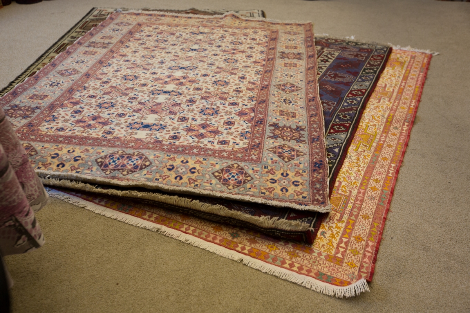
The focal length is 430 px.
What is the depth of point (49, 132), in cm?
196.8
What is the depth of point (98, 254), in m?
1.526
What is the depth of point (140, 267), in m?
1.492
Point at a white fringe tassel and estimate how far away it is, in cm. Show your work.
Location: (219, 249)
Edge pixels: (49, 193), (357, 294)
Size in the image = sqrt((357 - 49)**2 + (294 - 193)**2) = 324 px
Actual size ~ 115.0 cm
Depth = focal length * actual size / size in the image = 430 * 115.0 / 324 = 152.6 cm
